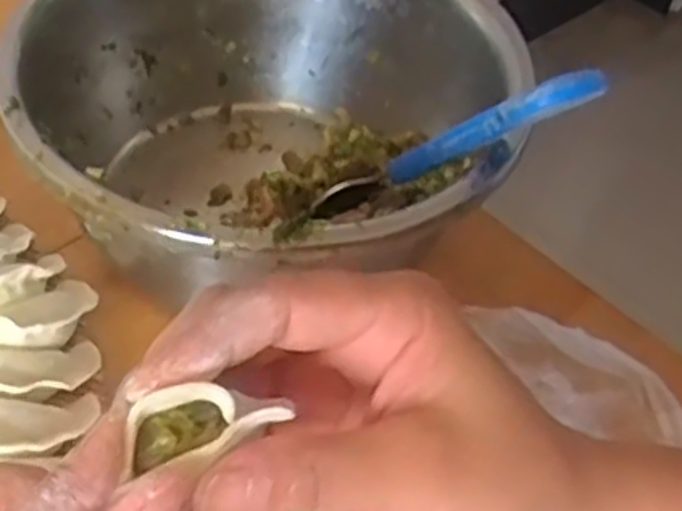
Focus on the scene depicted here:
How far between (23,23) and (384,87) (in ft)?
0.617

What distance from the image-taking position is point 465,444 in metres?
0.226

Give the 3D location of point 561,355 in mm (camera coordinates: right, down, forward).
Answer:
(87, 40, 384)

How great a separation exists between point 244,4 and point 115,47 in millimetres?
72

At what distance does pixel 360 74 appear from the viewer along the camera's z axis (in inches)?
19.24

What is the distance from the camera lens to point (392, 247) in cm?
33.0

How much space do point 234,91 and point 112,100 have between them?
71 mm

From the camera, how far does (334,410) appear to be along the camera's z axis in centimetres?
25.8

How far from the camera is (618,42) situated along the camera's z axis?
158.2 cm

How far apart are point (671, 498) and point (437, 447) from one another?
7.8 cm

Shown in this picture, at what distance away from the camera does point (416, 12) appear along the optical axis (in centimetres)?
45.6

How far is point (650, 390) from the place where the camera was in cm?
37.3

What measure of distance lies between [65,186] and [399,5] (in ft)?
0.673

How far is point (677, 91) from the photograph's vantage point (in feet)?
5.217

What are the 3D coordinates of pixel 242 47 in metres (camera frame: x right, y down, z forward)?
(-0.052, -0.108, 0.494)

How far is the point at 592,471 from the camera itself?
254 millimetres

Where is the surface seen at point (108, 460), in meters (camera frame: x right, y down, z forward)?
(-0.048, 0.042, 0.187)

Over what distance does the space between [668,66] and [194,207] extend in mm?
1319
